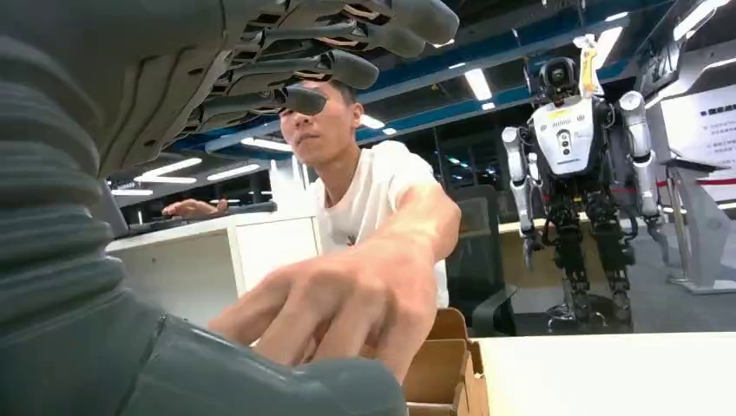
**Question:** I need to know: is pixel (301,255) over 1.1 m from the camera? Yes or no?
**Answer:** No

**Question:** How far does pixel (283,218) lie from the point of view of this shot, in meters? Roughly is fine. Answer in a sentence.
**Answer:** The camera's distance to pixel (283,218) comes out to 0.60 m.

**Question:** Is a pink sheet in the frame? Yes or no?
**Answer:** No

